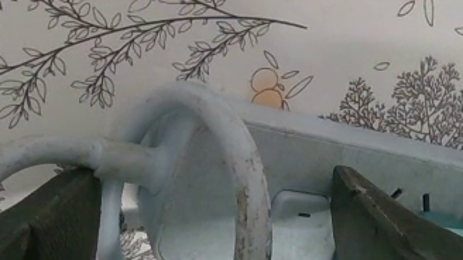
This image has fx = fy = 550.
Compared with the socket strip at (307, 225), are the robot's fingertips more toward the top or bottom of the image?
The robot's fingertips are nearer the top of the image than the socket strip at (307, 225).
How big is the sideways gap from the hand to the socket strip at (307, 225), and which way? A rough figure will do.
Something like 3 centimeters to the right.
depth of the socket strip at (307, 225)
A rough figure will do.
Roughly 15 centimeters.
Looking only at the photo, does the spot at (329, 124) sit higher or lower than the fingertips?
The spot at (329, 124) is higher in the photo.
